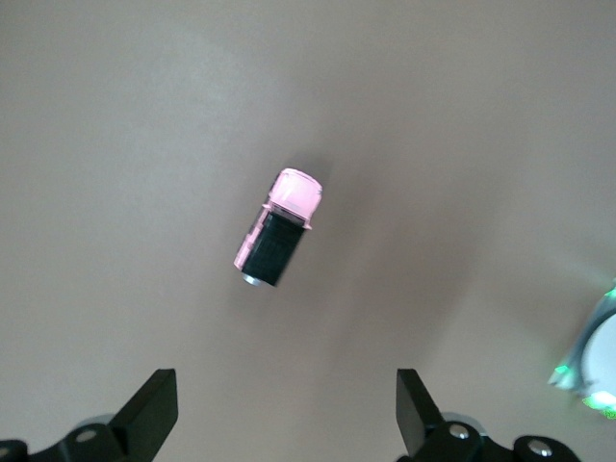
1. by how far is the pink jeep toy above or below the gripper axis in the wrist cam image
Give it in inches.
Up by 1.4 inches
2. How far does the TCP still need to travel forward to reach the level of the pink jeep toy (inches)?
8.9 inches
